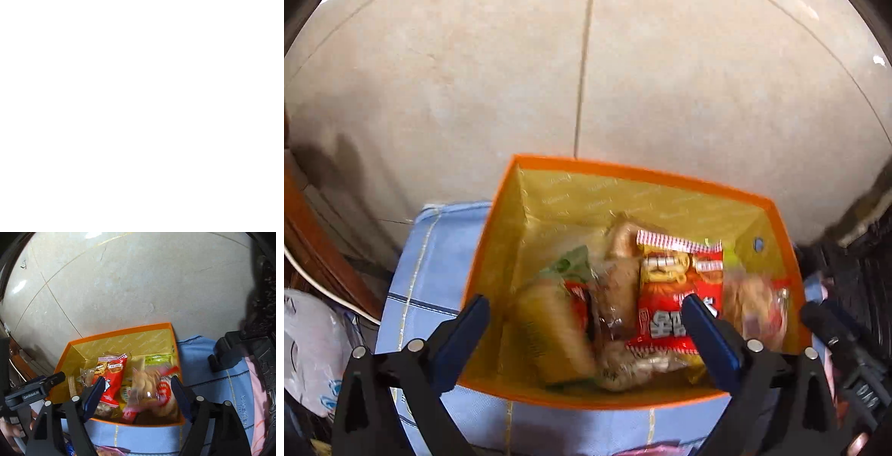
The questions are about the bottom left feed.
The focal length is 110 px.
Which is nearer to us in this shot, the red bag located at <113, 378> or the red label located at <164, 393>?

red label

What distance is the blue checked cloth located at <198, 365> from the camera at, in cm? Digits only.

26

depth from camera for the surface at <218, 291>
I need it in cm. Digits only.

16

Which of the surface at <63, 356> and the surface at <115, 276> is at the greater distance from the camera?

surface at <63, 356>

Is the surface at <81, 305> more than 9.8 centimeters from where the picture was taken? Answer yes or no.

yes

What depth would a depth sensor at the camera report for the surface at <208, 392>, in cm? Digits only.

20

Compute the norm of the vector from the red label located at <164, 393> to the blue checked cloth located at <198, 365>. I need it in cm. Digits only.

15

